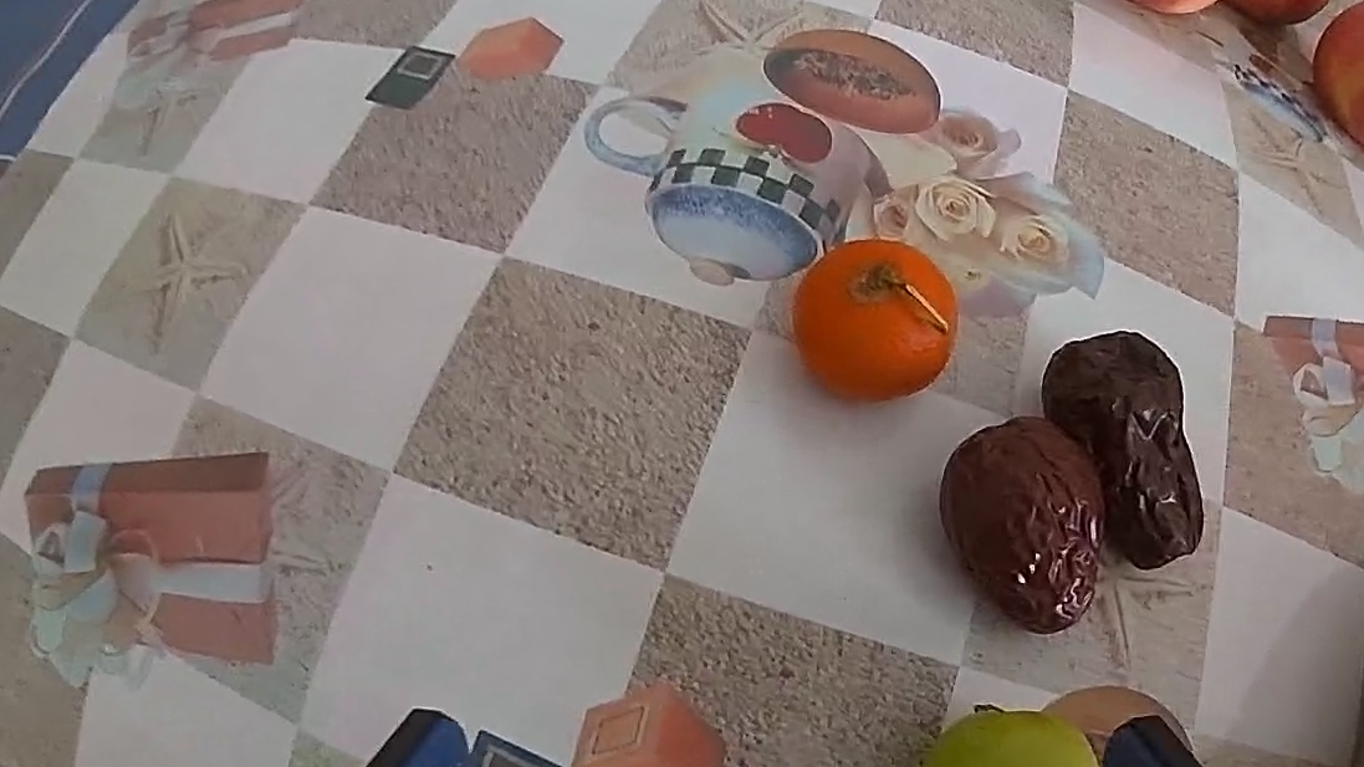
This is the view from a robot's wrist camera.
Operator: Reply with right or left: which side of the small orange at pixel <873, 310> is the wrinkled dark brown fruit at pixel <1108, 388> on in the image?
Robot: right
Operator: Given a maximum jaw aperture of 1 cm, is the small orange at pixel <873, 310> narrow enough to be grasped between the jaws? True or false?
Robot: false
